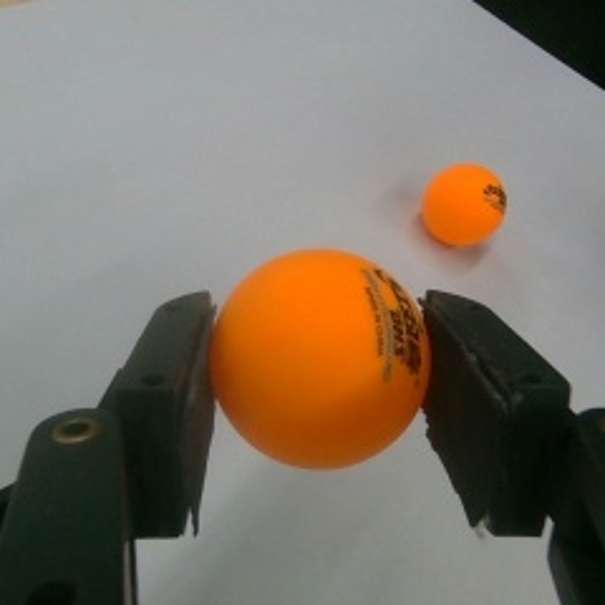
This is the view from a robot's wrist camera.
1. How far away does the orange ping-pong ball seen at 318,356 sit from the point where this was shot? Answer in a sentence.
From the lens, the orange ping-pong ball seen at 318,356 is about 7.4 centimetres away.
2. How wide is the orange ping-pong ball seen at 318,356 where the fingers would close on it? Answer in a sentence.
The orange ping-pong ball seen at 318,356 measures 3.3 centimetres across.
